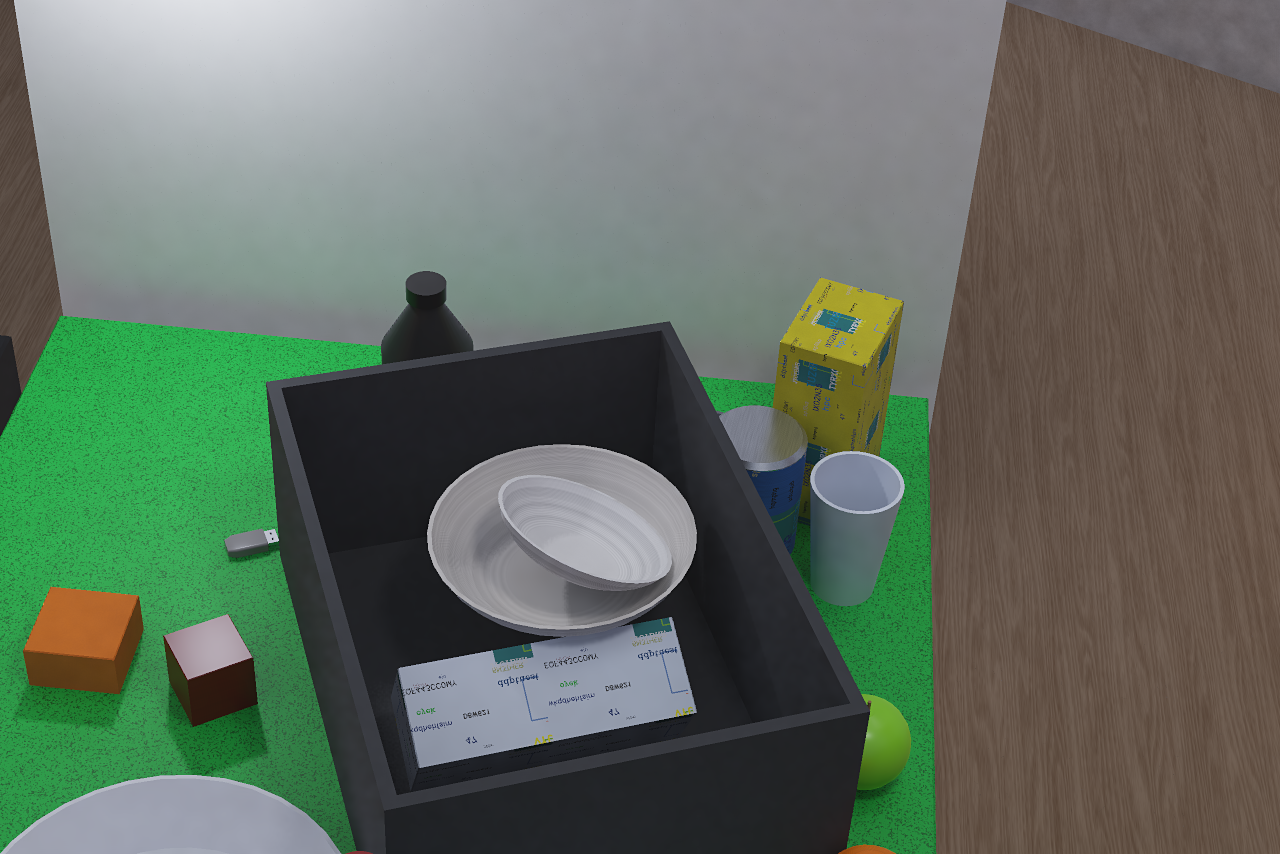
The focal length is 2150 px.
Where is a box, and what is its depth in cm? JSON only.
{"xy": [83, 640], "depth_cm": 150.4}
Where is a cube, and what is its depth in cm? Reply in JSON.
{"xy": [210, 670], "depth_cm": 147.3}
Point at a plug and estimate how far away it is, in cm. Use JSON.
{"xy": [250, 542], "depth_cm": 162.6}
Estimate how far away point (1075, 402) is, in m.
3.280
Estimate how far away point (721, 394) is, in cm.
180.3
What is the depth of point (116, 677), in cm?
150.3
